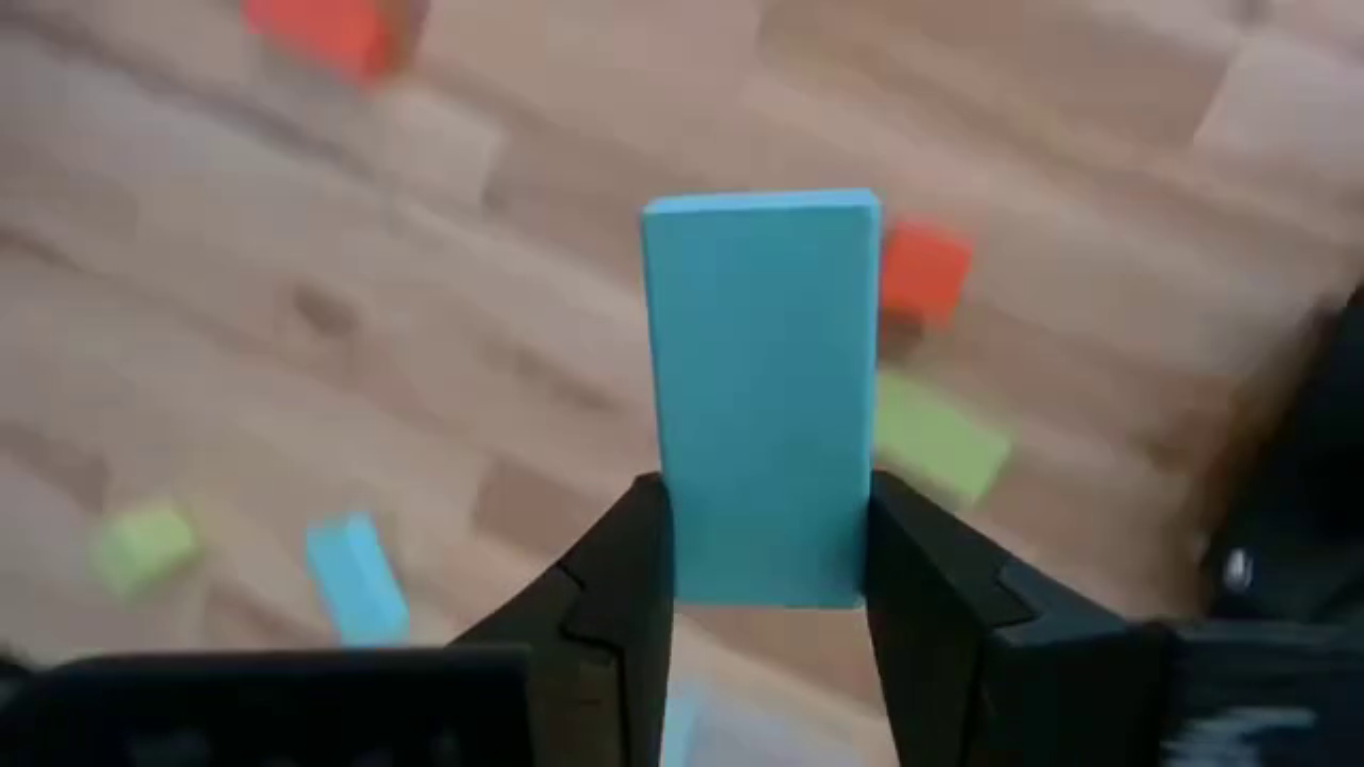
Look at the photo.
Prompt: If you ran a tape measure from the lens to each object, which of the lime green bar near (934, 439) or the teal block near (759, 258) would give the smaller reading?
Response: the teal block

Prompt: Treating the image as a 2D array with row 0 at the bottom, is the lime green bar in a higher-numbered row than the teal block near (759, 258)?
Response: no

Prompt: If a lamp at the camera lit two equally pale objects, which would get less light, the teal block near (759, 258) or the lime green bar?
Response: the lime green bar

Prompt: If objects were handed over in order from the top of the image to the bottom, which of the teal block near (759, 258) or the lime green bar would be handed over first?
Response: the teal block

